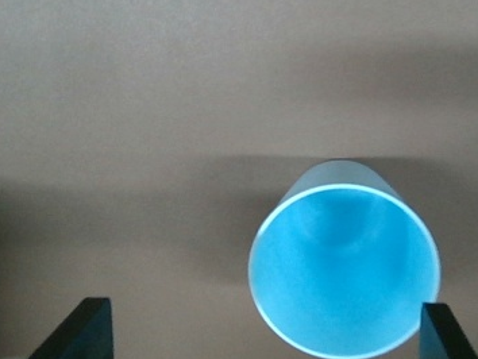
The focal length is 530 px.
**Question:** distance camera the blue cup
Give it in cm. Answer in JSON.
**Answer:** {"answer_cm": 29.0}

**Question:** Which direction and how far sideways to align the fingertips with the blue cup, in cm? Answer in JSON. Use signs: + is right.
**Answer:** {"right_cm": 3.5}

